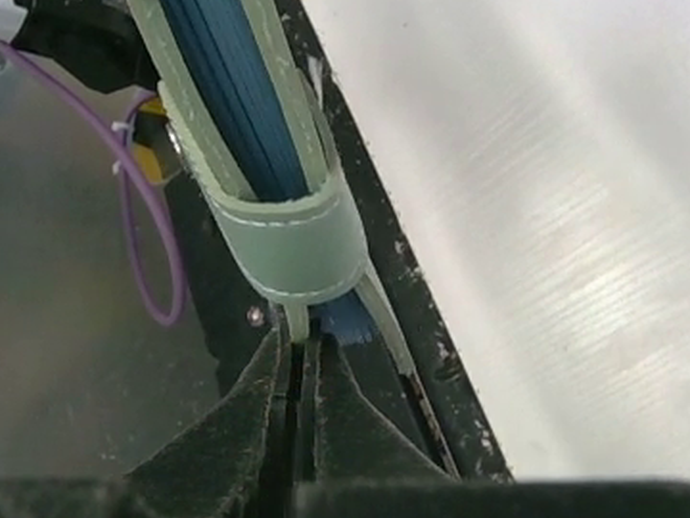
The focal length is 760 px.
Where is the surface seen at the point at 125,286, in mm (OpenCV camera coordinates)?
(-162, 20, 552)

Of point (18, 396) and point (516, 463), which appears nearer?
point (516, 463)

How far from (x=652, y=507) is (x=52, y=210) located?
0.667 m

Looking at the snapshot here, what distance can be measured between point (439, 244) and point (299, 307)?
25.5 centimetres

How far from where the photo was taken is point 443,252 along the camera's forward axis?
1.243 ft

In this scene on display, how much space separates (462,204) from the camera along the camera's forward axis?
0.376 m

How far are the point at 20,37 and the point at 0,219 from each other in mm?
348

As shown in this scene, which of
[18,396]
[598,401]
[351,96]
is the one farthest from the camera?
[18,396]

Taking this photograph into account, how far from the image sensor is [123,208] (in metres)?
0.568

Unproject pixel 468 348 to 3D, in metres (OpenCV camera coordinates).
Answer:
(0.059, 0.042, 0.361)

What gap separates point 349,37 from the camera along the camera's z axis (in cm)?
44.6

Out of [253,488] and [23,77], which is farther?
[23,77]

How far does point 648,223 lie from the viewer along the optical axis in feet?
1.030

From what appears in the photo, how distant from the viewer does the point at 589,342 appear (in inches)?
12.71

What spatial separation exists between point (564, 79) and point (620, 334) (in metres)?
0.121

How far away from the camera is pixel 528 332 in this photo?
0.342 m

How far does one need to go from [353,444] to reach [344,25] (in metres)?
0.395

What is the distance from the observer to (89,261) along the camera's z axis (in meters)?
0.592

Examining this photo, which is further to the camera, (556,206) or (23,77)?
(23,77)

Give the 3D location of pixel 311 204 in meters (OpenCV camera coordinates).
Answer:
(-0.005, -0.009, 0.117)

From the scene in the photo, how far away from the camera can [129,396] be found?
52.9 centimetres

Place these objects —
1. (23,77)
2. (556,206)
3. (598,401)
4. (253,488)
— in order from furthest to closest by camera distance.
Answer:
(23,77), (556,206), (598,401), (253,488)

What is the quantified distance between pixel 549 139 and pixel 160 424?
31.3 cm
